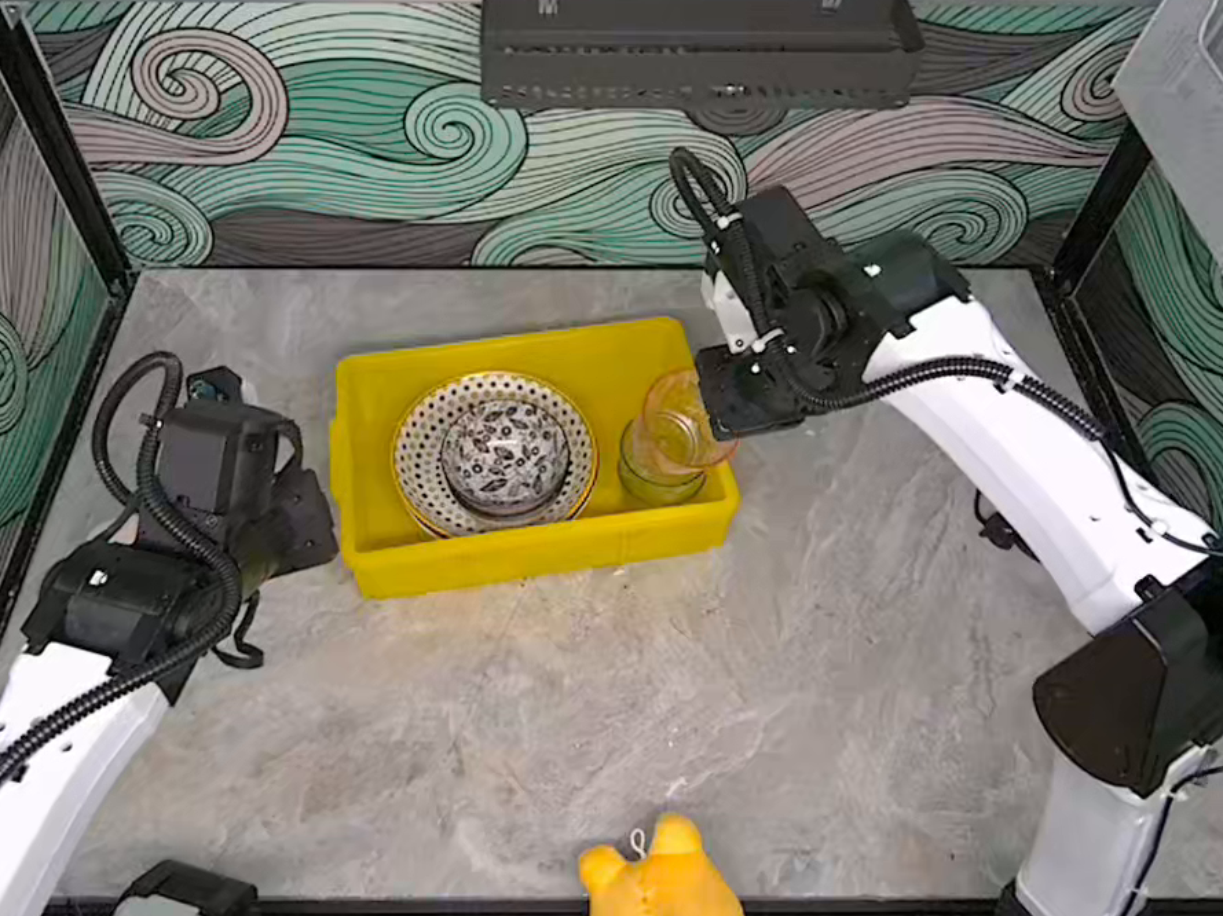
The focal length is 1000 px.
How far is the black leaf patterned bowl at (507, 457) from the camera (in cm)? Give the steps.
Edge pixels: (507, 399), (507, 515)
Actual size ≈ 10.9 cm
Size in the image = 515 - 399 = 116 px
Distance = focal length · actual size / size in the image = 1000 · 10.9 / 116 = 94.0 cm
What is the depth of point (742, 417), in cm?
72.1
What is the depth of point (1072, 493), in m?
0.493
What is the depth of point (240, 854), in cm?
81.1
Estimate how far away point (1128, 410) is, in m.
1.156
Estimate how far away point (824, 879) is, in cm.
80.0
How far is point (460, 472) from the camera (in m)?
0.938
